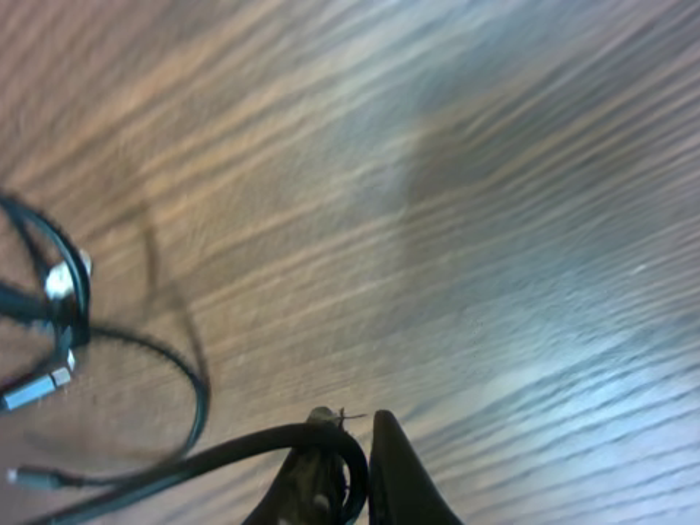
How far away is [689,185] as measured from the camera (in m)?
0.137

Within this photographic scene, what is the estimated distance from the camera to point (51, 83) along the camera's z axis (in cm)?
18.4

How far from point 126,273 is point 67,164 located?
0.163ft

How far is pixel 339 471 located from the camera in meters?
0.070

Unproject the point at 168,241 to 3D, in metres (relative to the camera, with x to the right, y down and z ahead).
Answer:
(-0.074, -0.009, 0.196)

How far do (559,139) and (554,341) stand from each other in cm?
7.1

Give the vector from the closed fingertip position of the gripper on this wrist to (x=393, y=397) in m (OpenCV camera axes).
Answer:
(0.014, 0.021, 0.099)

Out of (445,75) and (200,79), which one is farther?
(200,79)

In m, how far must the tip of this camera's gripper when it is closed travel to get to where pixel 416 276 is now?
0.084

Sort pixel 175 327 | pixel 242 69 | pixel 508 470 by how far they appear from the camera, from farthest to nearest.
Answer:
pixel 175 327 → pixel 508 470 → pixel 242 69

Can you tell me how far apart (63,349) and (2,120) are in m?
0.108

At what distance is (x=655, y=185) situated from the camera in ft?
0.457

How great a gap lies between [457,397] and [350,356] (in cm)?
4.5

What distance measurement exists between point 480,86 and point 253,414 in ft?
0.547

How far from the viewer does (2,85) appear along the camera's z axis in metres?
0.191

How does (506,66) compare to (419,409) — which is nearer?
(506,66)

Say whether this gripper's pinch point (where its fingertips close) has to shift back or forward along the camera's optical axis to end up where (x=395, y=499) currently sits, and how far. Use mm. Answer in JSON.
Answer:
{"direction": "back", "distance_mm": 34}

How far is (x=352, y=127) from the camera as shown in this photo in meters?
0.158

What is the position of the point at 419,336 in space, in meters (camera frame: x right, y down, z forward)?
(0.027, 0.028, 0.180)

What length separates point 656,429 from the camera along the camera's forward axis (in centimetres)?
16.7

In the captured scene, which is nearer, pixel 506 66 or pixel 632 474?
pixel 506 66

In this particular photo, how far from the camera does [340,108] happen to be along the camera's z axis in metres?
0.157

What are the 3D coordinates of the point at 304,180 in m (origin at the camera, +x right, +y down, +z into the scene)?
(-0.016, -0.029, 0.170)

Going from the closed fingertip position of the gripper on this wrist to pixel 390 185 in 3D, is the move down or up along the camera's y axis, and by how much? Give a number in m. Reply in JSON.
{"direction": "up", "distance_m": 0.061}

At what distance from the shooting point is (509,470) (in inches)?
7.51

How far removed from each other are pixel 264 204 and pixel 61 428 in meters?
0.184

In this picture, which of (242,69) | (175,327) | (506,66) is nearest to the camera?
(506,66)
